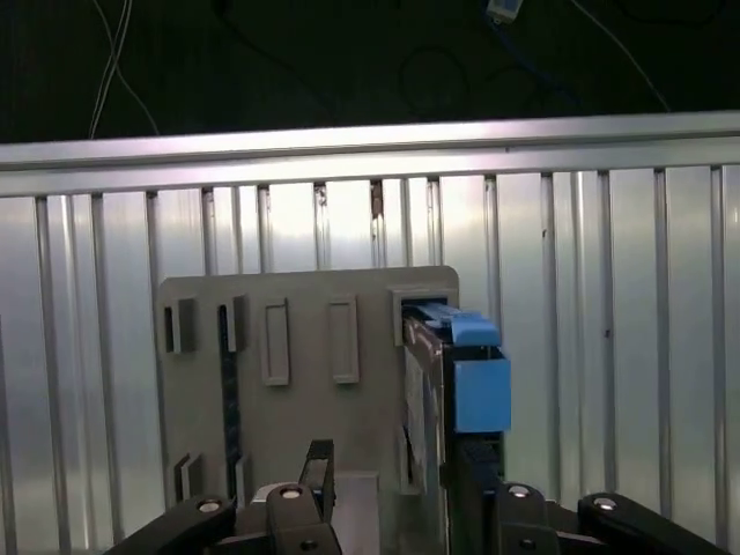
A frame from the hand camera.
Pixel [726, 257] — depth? About 32.1 centimetres.
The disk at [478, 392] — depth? About 16.5 centimetres.
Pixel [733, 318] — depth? About 32.2 centimetres.
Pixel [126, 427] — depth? About 32.8 centimetres.
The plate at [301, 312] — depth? About 31.5 centimetres.
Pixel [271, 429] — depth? About 31.8 centimetres.
